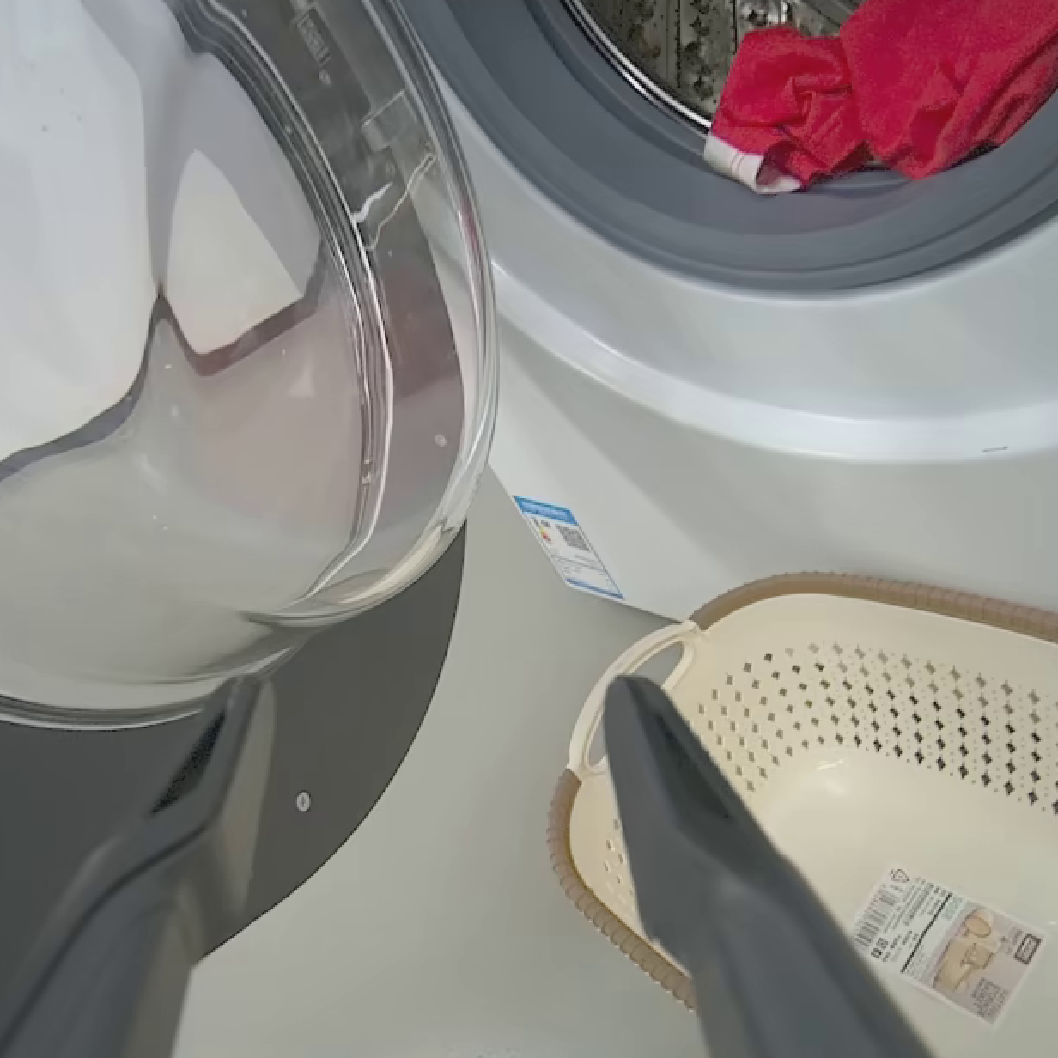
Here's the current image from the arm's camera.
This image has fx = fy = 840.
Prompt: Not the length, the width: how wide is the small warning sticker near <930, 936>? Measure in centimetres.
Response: My estimate is 5.6 centimetres.

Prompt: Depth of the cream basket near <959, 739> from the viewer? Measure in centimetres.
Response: Roughly 47.4 centimetres.

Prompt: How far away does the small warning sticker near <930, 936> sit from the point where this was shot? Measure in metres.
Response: I'd estimate 0.451 metres.

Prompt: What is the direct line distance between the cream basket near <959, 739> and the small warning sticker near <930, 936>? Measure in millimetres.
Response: About 112 millimetres apart.

